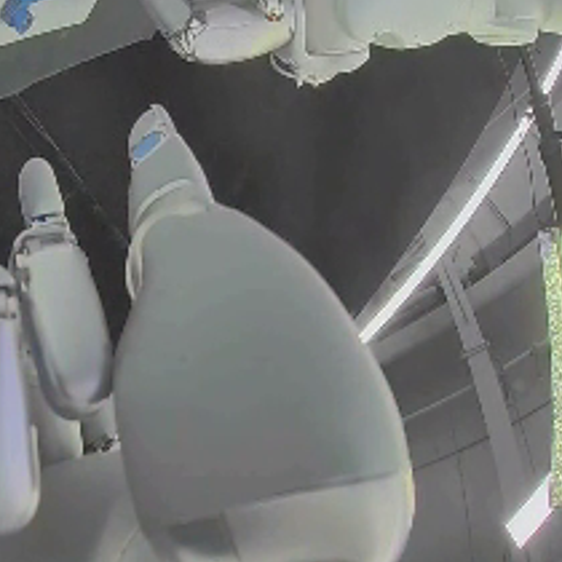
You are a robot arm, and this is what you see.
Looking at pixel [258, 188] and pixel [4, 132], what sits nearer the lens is pixel [4, 132].
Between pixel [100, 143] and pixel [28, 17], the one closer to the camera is pixel [28, 17].
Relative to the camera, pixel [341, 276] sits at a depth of 120 centimetres.
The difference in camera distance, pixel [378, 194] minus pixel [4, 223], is 51 centimetres.
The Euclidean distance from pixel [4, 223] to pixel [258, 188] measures 67 centimetres.
